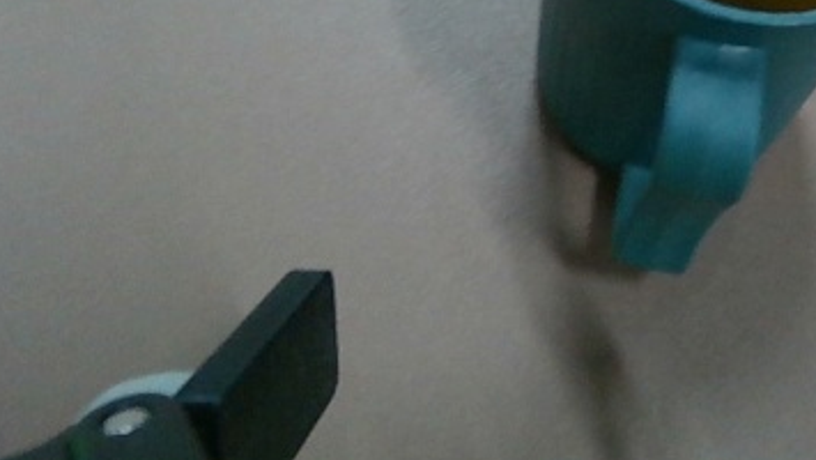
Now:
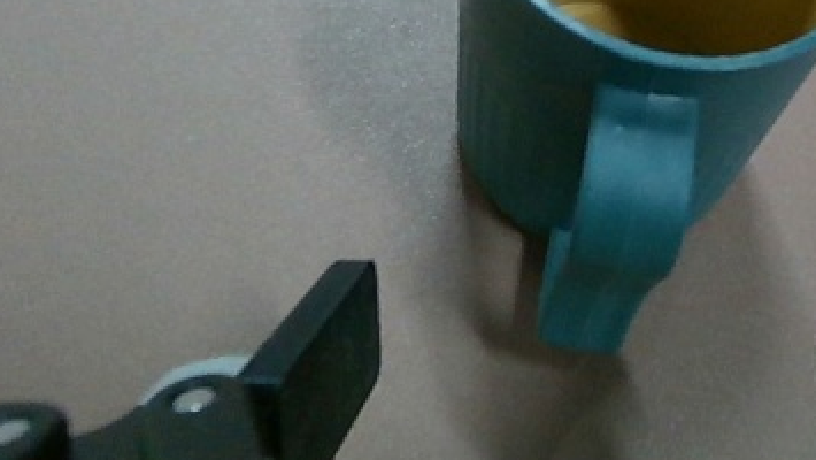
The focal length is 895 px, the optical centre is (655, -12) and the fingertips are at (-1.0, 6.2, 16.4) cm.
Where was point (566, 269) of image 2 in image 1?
[646, 197]
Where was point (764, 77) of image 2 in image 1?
out of view
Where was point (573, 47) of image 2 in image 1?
[653, 1]
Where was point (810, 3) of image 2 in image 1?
out of view
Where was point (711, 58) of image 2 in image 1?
[775, 14]
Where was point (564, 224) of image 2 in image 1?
[639, 159]
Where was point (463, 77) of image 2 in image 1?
[547, 25]
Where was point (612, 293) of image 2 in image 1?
[685, 218]
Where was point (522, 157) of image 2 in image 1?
[603, 99]
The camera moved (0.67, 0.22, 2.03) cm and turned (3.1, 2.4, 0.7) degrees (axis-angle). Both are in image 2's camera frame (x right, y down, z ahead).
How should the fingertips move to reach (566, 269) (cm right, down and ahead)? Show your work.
Match in image 1: (646, 197)
Lens distortion: small
With the camera's turn undone = (646, 197) rotated by (-3.1, -2.4, -0.7) degrees = (611, 249)
Shift in x = 611 - 566 = 45 px
Pixels from centre = 611 - 655 = -44 px
Depth = (focal length * move right - pixels from centre * move ahead) / shift = (895 * 0.67 - (-44) * 2.03) / 45 = (599.65 - (-89.32)) / 45 = 688.97 / 45 = 15.3 cm
Right of the camera = (x - centre x) * depth / focal length = (566 - 655) * 15.3 / 895 = -1.5 cm
Down from the camera = (y - centre y) * depth / focal length = (269 - (-12)) * 15.3 / 895 = 4.8 cm
From the fingertips = (right, down, depth) - fingertips = (-1.5, 4.8, 15.3) - (-1.0, 6.2, 16.4) = (-0.5, -1.4, -1.1) cm
Between the fingers? maybe
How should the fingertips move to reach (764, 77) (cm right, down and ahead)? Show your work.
Match in image 1: out of view, so can't triangulate
Depth by eye ≈ 15.1 cm
Right of the camera = (x - centre x) * depth / focal length = (764 - 655) * 15.1 / 895 = 1.8 cm
Down from the camera = (y - centre y) * depth / focal length = (77 - (-12)) * 15.1 / 895 = 1.5 cm
From the fingertips = (right, down, depth) - fingertips = (1.8, 1.5, 15.1) - (-1.0, 6.2, 16.4) = (2.8, -4.7, -1.3) cm
Between the fingers? no
